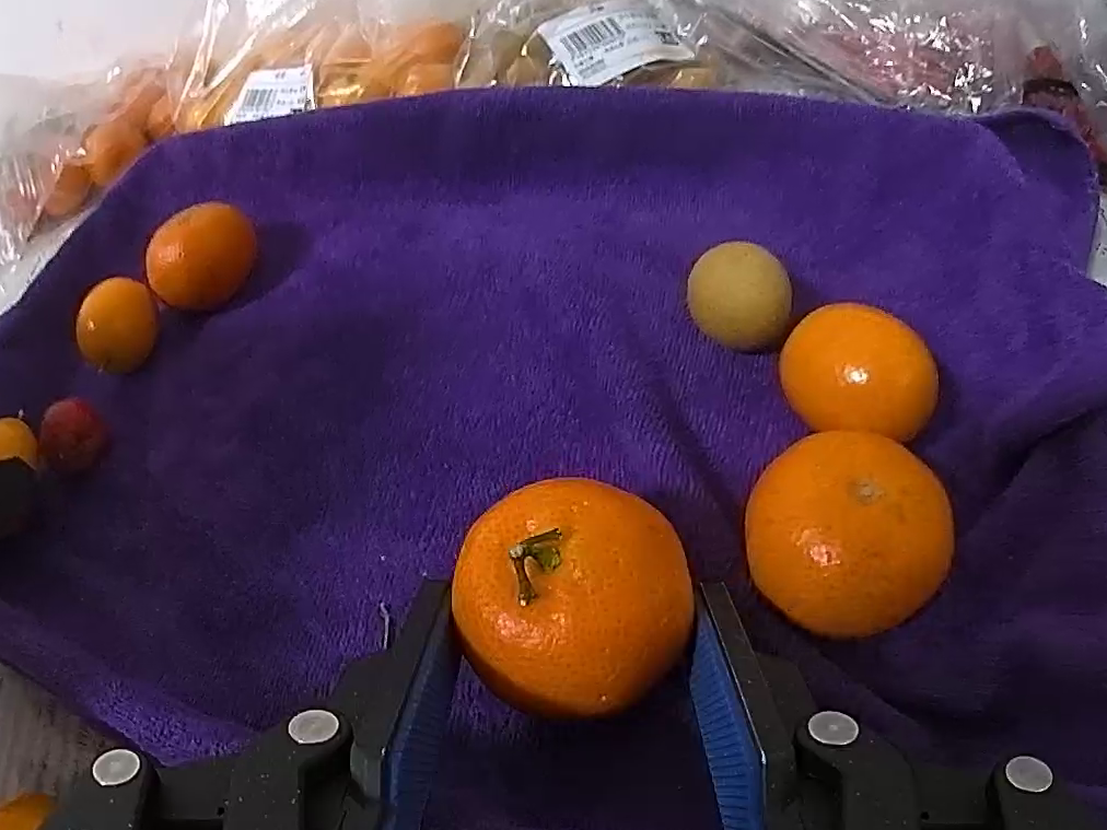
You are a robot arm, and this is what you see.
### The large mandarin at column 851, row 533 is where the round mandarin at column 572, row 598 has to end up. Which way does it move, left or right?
right

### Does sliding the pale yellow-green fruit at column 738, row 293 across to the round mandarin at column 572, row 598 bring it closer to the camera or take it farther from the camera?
closer

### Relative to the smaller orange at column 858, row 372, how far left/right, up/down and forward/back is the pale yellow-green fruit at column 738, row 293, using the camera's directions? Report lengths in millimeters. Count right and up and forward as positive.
[-20, +20, +24]

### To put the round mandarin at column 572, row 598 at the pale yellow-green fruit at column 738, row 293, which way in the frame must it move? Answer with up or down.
up

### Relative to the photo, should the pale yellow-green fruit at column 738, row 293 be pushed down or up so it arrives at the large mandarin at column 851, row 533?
down

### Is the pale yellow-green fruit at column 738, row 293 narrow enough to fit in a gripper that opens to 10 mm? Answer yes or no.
no

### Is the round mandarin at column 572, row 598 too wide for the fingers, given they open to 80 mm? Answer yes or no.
no

